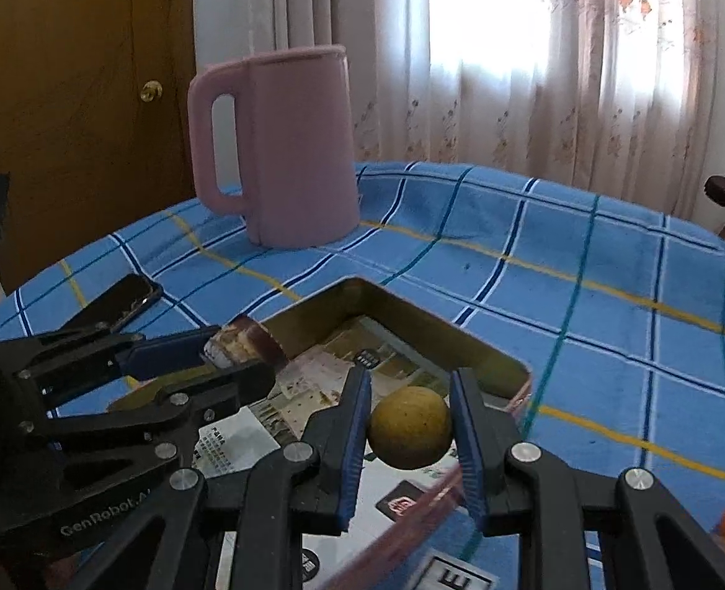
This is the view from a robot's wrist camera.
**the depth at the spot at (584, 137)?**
119.7 centimeters, roughly.

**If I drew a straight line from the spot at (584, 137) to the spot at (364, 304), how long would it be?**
It comes to 138.9 centimeters.

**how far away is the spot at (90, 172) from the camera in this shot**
Depth: 78.1 centimeters.

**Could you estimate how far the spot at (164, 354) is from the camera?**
It's roughly 16.1 centimeters from the lens.

